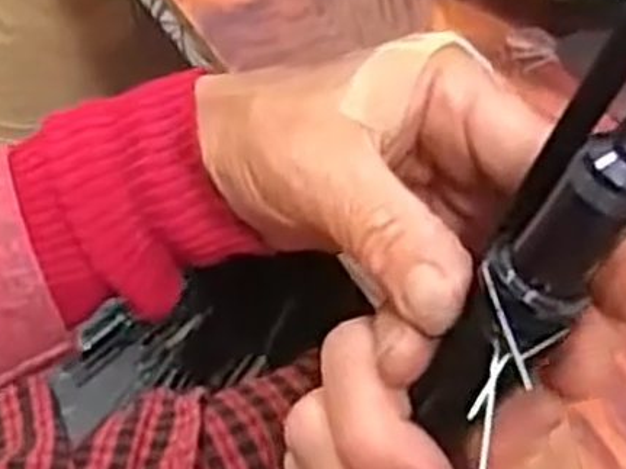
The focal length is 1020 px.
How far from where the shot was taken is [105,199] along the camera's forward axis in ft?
1.050

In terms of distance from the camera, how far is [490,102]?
10.72 inches

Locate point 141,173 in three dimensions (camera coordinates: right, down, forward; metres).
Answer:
(-0.055, -0.020, 0.317)

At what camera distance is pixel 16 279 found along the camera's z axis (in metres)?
0.328

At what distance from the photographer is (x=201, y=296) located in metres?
1.225

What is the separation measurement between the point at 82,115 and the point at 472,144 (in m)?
0.127

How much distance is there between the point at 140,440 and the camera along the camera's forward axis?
618mm

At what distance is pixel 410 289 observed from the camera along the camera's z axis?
0.832ft

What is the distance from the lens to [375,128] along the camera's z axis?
28.0 cm

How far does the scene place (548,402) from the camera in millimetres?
255

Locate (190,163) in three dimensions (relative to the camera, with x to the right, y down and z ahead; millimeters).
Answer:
(-38, -22, 312)

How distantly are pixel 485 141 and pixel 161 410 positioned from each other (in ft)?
1.401

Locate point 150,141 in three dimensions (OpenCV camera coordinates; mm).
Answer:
(-52, -29, 314)

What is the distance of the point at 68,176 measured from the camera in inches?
12.66
